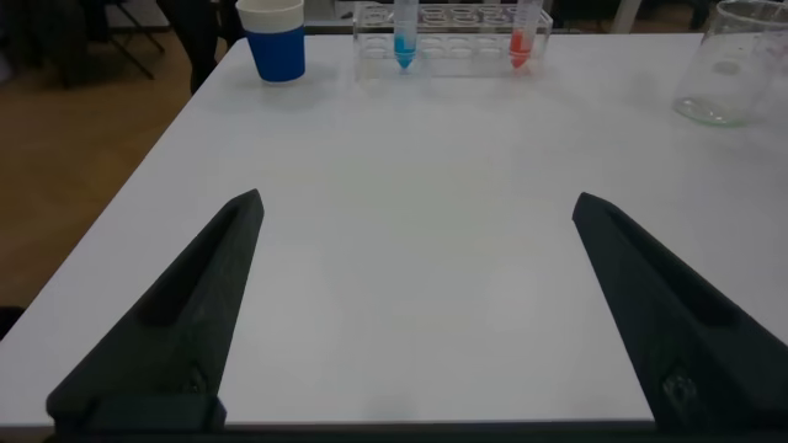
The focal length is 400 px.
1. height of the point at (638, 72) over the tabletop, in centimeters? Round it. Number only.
0
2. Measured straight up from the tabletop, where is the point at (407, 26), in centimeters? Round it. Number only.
6
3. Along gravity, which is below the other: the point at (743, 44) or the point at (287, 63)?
point at (287, 63)
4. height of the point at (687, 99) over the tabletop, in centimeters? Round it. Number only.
2
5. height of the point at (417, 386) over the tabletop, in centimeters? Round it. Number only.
0
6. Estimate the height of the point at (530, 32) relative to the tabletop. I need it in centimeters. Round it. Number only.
6
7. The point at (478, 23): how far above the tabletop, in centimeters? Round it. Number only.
6
